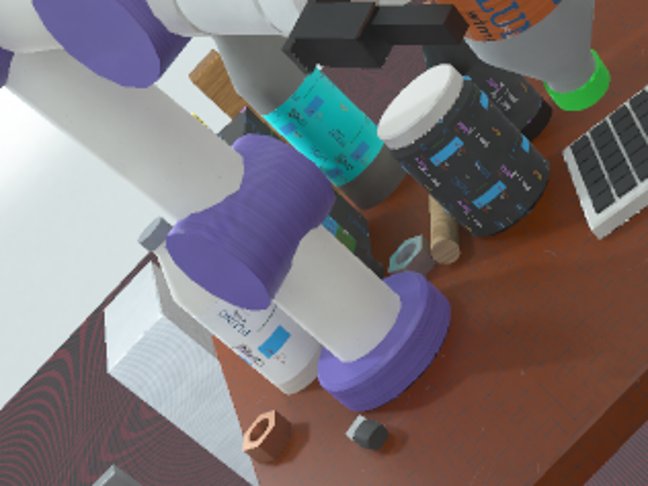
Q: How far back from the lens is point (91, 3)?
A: 614 millimetres
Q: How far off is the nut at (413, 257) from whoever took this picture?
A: 933 millimetres
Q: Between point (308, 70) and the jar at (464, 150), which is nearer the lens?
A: point (308, 70)
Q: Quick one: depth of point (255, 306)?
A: 820 millimetres
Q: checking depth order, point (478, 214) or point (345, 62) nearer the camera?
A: point (345, 62)
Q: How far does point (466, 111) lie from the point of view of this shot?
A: 842 millimetres
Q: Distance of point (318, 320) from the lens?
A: 829 millimetres
